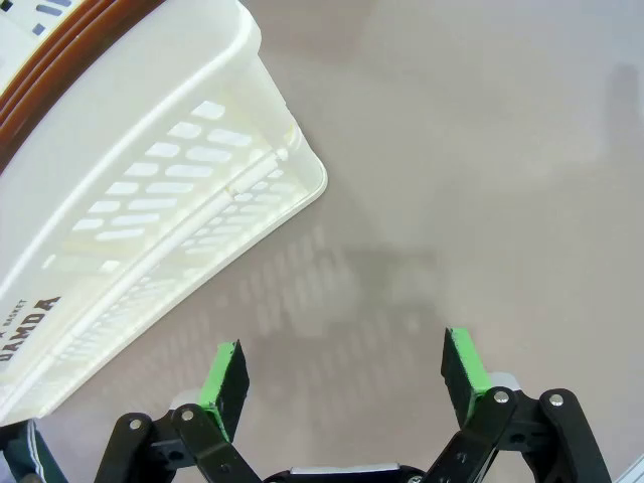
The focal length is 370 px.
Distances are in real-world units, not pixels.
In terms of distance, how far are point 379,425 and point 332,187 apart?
173 millimetres

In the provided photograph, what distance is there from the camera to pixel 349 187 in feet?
0.840

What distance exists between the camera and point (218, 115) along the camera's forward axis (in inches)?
4.48

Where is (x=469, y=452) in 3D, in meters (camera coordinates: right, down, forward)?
(0.034, 0.049, 0.072)

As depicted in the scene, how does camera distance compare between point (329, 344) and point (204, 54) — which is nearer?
point (204, 54)

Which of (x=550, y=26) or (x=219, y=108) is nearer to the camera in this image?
(x=219, y=108)

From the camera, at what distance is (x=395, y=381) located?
23.6cm

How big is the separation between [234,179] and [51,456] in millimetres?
388

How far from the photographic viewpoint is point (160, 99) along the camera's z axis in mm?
88

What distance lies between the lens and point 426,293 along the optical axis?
0.240 m

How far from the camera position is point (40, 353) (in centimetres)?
16.6

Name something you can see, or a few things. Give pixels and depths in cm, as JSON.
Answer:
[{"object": "Shopping basket", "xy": [152, 181], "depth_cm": 12.1}]

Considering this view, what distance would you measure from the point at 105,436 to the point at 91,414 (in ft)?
0.082

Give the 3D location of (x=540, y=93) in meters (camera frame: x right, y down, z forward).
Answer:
(0.176, -0.126, 0.241)

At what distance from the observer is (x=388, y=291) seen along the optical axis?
244 mm

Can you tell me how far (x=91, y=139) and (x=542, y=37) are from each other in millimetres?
344

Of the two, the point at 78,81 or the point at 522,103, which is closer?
the point at 78,81

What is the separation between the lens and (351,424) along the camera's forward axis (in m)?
0.237
